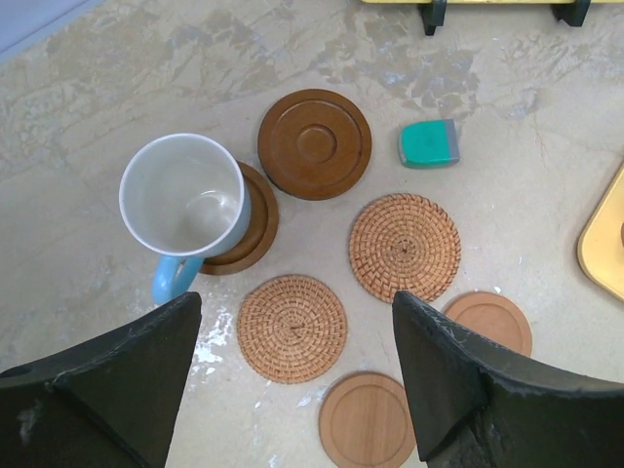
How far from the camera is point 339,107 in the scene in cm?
37.1

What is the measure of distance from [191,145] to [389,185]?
0.193 m

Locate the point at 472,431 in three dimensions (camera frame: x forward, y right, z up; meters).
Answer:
(0.076, 0.031, -0.039)

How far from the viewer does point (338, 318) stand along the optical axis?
1.149 ft

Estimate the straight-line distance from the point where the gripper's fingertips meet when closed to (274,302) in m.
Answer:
0.206

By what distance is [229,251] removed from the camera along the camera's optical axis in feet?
1.138

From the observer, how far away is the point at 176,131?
1.212 feet

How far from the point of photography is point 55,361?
0.081 meters

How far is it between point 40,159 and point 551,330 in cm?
51.8

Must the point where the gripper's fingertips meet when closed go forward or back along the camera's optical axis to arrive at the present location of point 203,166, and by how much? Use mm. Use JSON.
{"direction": "forward", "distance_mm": 149}

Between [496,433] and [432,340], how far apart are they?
34 millimetres

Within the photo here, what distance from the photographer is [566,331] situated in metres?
0.363

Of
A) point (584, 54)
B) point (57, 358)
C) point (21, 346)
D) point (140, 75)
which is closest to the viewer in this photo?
point (57, 358)

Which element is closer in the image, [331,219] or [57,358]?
[57,358]

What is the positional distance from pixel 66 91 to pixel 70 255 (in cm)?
16.3

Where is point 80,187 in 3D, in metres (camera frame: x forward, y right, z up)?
(0.358, -0.225, 0.047)

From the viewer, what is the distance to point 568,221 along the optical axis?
0.376 meters

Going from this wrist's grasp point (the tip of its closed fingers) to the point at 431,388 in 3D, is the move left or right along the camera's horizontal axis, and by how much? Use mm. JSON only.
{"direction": "right", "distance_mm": 39}

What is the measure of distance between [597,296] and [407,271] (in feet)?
0.631

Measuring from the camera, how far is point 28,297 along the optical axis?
1.128 ft

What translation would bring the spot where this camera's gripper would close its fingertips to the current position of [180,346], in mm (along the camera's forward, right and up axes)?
(-24, -37, -11)

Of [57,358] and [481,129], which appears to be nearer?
[57,358]

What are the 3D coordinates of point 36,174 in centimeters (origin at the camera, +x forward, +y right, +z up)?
(35.8, -26.8, 6.0)

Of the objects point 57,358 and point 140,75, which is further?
point 140,75

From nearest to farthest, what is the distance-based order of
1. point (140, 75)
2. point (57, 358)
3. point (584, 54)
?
point (57, 358)
point (140, 75)
point (584, 54)

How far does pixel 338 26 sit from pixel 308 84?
0.072m

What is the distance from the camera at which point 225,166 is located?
277 millimetres
